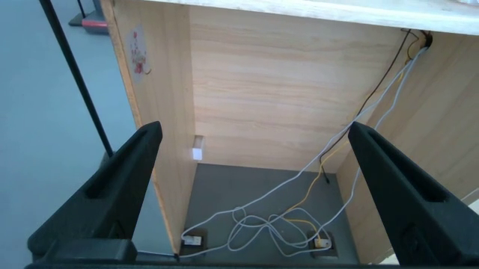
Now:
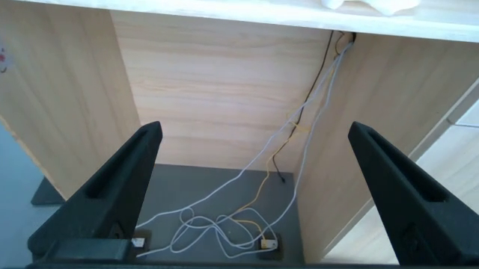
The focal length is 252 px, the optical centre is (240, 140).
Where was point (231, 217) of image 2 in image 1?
[283, 216]
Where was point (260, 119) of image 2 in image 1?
[314, 120]
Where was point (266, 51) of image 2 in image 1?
[335, 55]
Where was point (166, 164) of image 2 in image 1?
[211, 164]
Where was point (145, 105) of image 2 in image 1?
[204, 106]
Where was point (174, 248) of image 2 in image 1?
[231, 246]
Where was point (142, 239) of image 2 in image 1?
[199, 237]
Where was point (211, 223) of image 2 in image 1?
[264, 222]
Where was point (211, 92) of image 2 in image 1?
[272, 94]
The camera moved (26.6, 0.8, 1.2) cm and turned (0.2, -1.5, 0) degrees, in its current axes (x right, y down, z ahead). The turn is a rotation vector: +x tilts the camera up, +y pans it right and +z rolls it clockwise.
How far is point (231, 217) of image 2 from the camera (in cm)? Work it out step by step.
In image 1: (283, 216)
Lens distortion: small
Corrected for the turn = (283, 216) rotated by (-0.2, 1.5, 0) degrees = (290, 217)
Shift in x = 290 − 231 = 59 px
Pixels from centre = 290 − 240 = 50 px
Depth = (focal length × move right − pixels from centre × move ahead) / shift = (252 × 26.6 − 50 × 1.2) / 59 = (6703.2 − 60) / 59 = 6643.2 / 59 = 112.6 cm
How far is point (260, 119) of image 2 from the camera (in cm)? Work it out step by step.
In image 1: (314, 120)
Lens distortion: small
Corrected for the turn = (314, 120) rotated by (-0.2, 1.5, 0) degrees = (321, 121)
Shift in x = 321 − 260 = 61 px
Pixels from centre = 321 − 240 = 81 px
Depth = (focal length × move right − pixels from centre × move ahead) / shift = (252 × 26.6 − 81 × 1.2) / 61 = (6703.2 − 97.2) / 61 = 6606 / 61 = 108.3 cm
